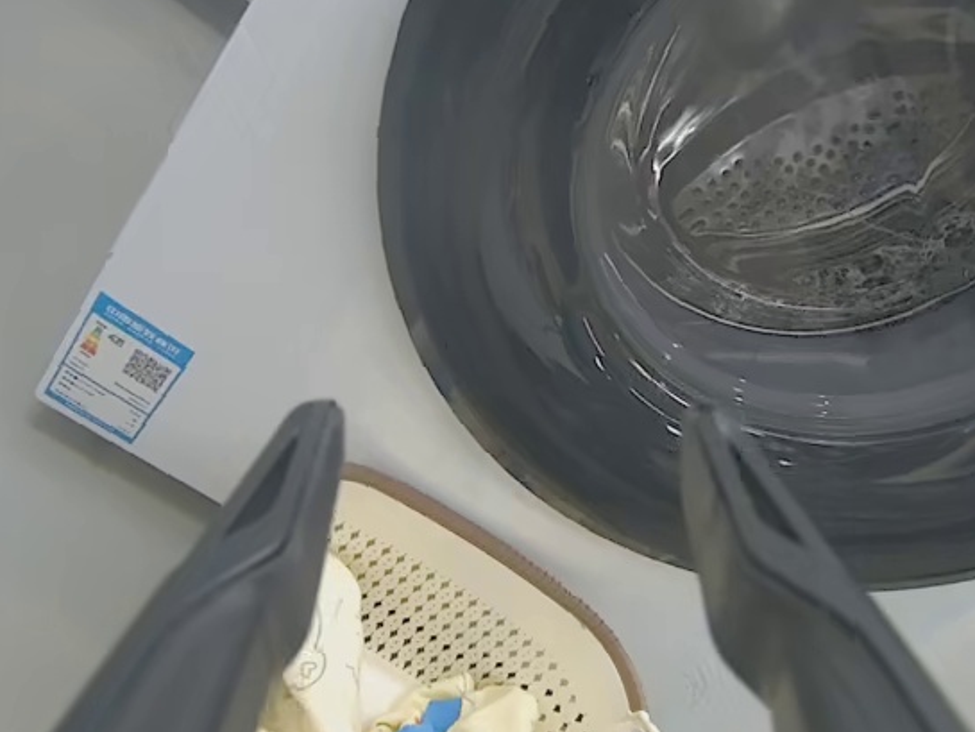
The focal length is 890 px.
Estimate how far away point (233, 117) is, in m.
0.445
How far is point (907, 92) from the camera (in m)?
0.446
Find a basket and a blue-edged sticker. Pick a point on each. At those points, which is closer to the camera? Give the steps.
Basket: at (467, 612), depth ≈ 60.4 cm
Blue-edged sticker: at (126, 362), depth ≈ 54.2 cm
Compare the depths: 54.2 < 60.4
Closer: blue-edged sticker
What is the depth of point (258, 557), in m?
0.086
